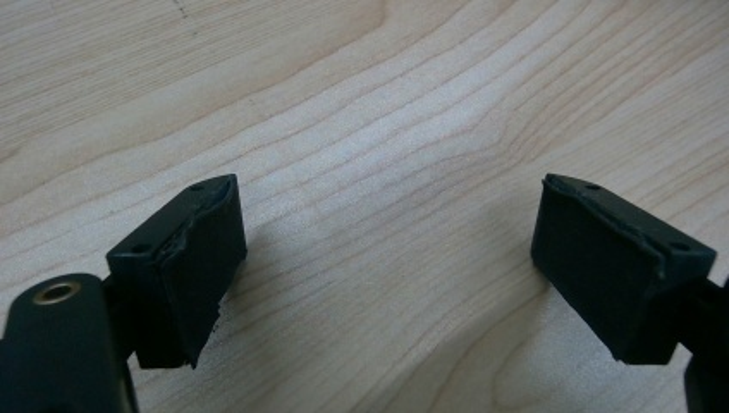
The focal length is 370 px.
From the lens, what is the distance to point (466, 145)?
117 mm

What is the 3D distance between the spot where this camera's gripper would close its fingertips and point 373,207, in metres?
0.005

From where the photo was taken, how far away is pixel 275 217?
106 millimetres

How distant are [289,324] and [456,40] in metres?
0.112

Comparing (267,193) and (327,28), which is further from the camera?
(327,28)

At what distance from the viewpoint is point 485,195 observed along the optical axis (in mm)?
110

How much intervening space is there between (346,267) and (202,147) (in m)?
0.059

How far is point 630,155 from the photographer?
0.116 metres

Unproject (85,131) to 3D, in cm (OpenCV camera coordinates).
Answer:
(-8.8, -2.4, 11.6)

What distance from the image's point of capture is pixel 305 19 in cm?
13.8

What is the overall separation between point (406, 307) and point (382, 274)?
1.1 cm

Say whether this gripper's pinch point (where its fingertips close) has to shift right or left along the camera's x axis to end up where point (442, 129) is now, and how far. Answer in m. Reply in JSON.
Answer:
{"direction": "right", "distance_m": 0.020}

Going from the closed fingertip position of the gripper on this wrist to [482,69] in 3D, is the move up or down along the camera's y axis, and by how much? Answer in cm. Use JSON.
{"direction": "up", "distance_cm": 4.3}

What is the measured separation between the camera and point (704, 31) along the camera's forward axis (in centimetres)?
13.9

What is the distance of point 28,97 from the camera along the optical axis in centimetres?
12.1

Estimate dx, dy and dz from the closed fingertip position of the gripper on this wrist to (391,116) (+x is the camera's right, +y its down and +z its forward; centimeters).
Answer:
(0.4, -2.5, 1.3)

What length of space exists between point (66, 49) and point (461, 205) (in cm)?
14.5

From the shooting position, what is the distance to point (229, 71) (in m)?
0.127

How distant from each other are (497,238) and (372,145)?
0.046 m

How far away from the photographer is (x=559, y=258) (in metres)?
0.085

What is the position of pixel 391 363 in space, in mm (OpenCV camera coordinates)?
(6, 38, 91)

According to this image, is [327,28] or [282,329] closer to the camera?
[282,329]

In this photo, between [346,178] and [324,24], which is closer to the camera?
[346,178]

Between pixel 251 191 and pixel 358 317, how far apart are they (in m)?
0.047

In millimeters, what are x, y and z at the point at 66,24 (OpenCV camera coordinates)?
(-109, -66, 135)
